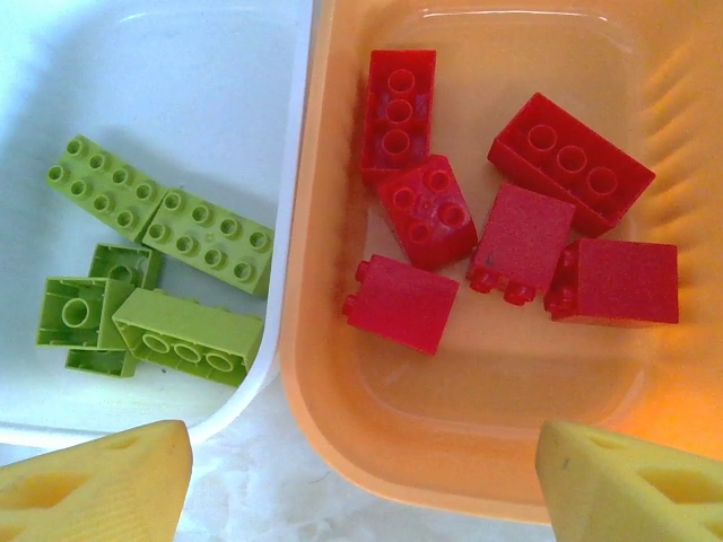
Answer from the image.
If the gripper was sweeping leftward in the camera view to line up with the red lego at 546,151 and stopped now, which describes its error, stopped short or overshot?
Overshot
If this photo were printed on clear film and viewed from the front, would the lime green studded plastic brick at 88,175 be on the left or right of the red lego at 546,151?
Left
